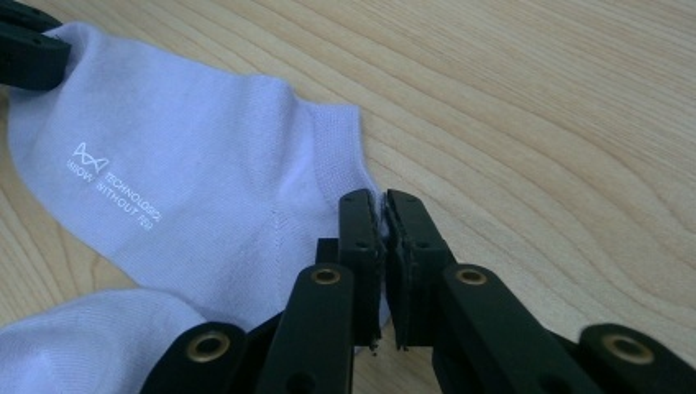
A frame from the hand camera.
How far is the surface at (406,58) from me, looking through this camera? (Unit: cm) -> ~14.3 cm
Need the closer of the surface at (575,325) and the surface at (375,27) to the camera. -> The surface at (575,325)
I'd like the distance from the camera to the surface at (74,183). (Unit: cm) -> ~13.0 cm
